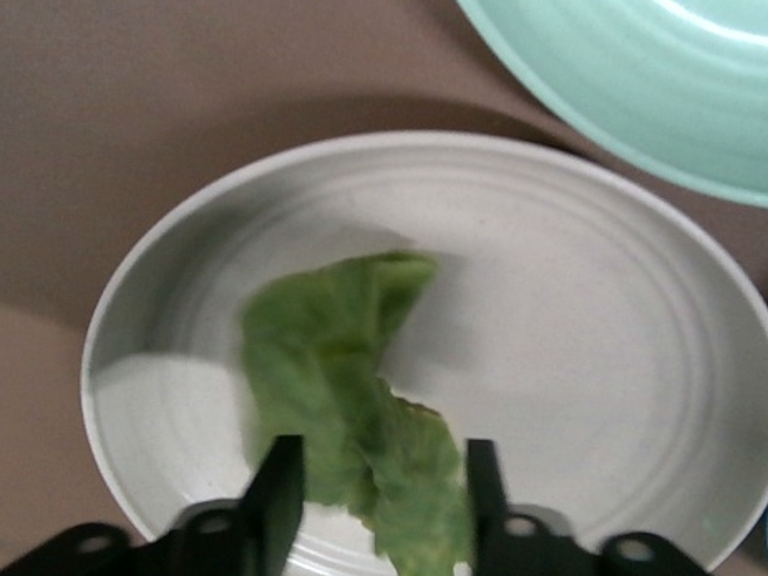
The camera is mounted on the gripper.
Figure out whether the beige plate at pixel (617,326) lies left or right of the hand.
right

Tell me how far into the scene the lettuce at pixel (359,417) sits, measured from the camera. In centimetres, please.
16.9

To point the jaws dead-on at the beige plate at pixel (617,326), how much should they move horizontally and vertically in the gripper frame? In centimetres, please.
6.4 right, 4.0 up

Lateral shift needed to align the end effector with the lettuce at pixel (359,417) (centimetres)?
0.6 left

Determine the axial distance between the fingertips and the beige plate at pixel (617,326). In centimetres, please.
1.5

